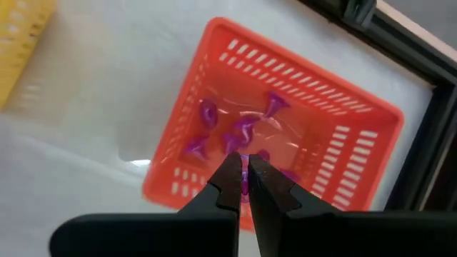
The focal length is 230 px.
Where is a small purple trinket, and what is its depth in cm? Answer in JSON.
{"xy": [276, 103], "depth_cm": 19.9}
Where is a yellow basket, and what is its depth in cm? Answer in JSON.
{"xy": [24, 13], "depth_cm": 12.8}
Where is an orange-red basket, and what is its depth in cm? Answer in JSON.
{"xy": [350, 123], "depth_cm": 19.8}
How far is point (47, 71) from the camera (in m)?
0.165
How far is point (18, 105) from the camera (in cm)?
16.3
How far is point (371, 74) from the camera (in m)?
0.225
